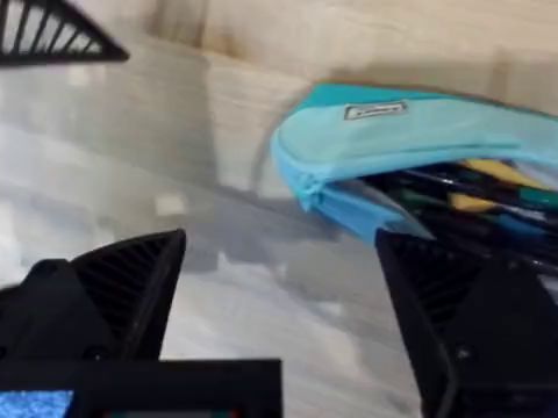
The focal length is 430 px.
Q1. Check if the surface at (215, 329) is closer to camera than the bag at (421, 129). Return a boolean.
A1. False

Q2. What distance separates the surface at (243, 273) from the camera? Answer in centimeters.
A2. Roughly 31.3cm from the viewpoint.

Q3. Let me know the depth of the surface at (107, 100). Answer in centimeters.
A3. That's 30.7cm.

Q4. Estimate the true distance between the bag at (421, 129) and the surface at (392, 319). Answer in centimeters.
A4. Just about 14.8cm.

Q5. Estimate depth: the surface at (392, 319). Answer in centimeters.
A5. Looks like 29.7cm.

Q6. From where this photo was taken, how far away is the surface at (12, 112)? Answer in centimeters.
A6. 32.6cm.

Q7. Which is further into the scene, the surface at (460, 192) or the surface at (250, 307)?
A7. The surface at (250, 307) is further away.

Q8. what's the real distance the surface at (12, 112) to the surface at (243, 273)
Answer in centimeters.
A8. Somewhere around 21.8cm.

